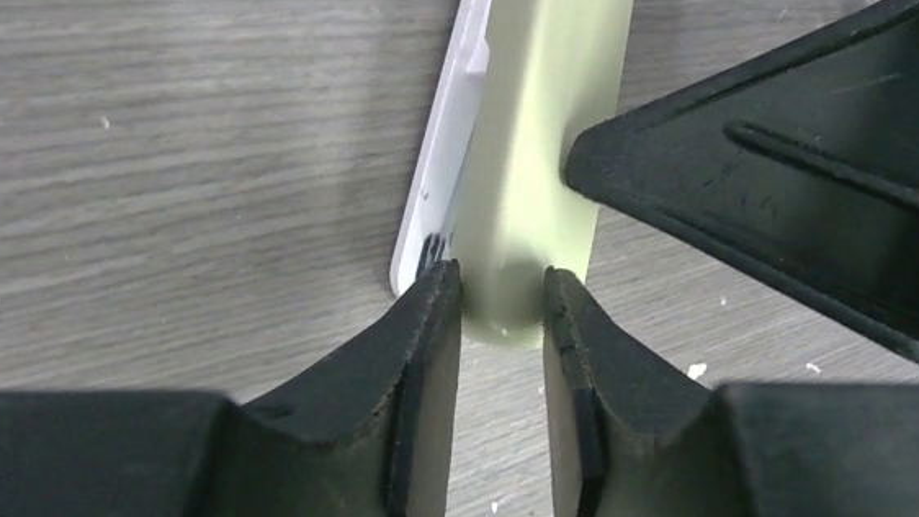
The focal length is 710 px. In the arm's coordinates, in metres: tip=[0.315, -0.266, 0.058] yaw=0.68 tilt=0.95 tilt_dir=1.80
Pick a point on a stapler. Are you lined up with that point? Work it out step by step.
Stapler: at (546, 77)
Spot straight below the gripper: (498, 282)
Error right in the image ≈ 0.012 m
Error up in the image ≈ 0.043 m
Image right, in the arm's axes = (cos(yaw), sin(yaw)) = (cos(0.68), sin(0.68)) = (0.778, 0.629)
Image up, in the arm's axes = (-sin(yaw), cos(yaw)) = (-0.629, 0.778)
Move = error right × image right + error up × image up = 0.012 × (0.778, 0.629) + 0.043 × (-0.629, 0.778) = (-0.018, 0.041) m
Goal = tip + move = (0.315, -0.266) + (-0.018, 0.041) = (0.297, -0.225) m
Length of the move = √((-0.018)² + 0.041²) = 0.045 m
Lined up (within 0.02 m)? 0.045 ≥ 0.02, so no
